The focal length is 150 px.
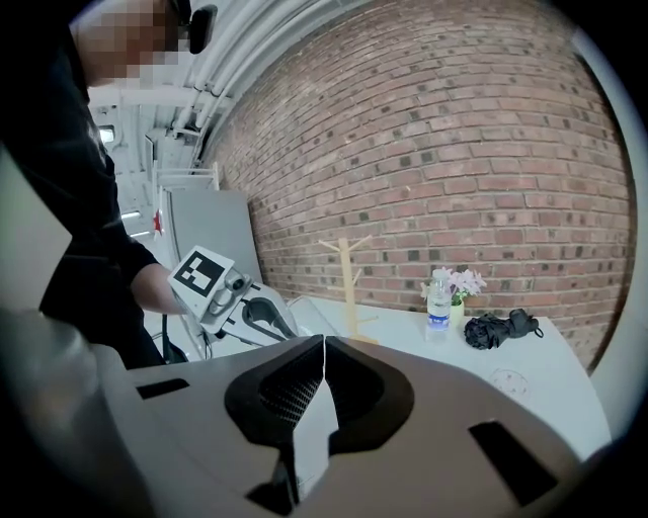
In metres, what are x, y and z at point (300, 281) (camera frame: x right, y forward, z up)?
(-0.150, 0.939, -0.134)

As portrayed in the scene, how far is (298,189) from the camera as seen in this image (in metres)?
0.782

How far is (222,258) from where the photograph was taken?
0.197m

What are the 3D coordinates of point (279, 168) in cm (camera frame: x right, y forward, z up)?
(-26.7, 82.3, 55.4)

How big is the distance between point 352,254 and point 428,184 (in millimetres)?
416

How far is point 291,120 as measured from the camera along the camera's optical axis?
0.696 meters

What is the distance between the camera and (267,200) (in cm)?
94.8

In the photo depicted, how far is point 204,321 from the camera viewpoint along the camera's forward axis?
16.5 cm

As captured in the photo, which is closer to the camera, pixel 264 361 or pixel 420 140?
pixel 264 361

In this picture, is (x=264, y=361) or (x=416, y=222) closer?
(x=264, y=361)

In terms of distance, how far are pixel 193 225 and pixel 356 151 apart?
0.917m

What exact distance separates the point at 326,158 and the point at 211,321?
0.754m

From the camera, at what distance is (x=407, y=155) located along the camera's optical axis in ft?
1.509

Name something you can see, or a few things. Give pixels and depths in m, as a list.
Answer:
- mug tree (347, 278): 0.362 m

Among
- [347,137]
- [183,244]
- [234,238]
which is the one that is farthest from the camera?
[234,238]

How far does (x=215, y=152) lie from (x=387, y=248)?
208.1cm

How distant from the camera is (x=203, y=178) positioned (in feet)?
3.892

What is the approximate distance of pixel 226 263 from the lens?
19.8cm
